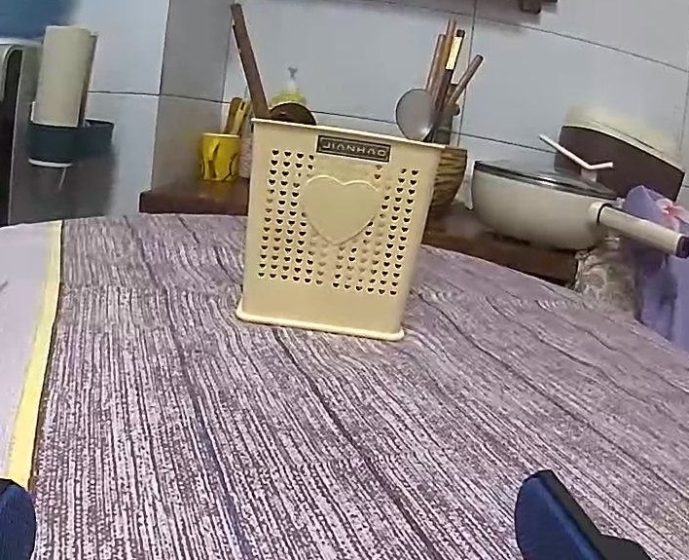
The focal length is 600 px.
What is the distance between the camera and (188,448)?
274 millimetres

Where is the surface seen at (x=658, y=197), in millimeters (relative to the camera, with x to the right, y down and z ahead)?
(593, -159, 1006)

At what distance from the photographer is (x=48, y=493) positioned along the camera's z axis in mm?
216

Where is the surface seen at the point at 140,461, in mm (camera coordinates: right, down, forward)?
(-93, 84, 255)

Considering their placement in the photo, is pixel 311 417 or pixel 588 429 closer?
pixel 311 417

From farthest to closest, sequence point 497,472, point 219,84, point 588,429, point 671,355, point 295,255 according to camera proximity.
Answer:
point 219,84 > point 671,355 > point 295,255 > point 588,429 > point 497,472

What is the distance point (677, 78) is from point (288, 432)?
1.490 metres

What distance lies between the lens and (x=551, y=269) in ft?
3.299

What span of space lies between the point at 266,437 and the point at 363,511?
0.072 m

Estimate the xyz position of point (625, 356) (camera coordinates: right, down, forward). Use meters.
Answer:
(0.269, 0.069, 0.522)

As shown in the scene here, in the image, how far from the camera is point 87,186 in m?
1.109

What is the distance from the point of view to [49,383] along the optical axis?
11.99 inches

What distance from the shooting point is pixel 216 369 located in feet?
1.191

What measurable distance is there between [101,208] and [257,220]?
31.68 inches

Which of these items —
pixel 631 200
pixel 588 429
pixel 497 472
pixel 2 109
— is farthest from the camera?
pixel 631 200

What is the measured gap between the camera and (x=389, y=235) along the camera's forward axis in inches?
17.63

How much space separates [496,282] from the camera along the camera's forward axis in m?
0.721

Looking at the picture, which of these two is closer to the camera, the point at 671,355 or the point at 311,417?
the point at 311,417

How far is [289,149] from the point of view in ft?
1.388

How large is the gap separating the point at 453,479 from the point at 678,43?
149.2cm

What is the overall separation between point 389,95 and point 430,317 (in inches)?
39.32

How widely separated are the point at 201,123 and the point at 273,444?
3.733 ft

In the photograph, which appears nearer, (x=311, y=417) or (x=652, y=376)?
(x=311, y=417)
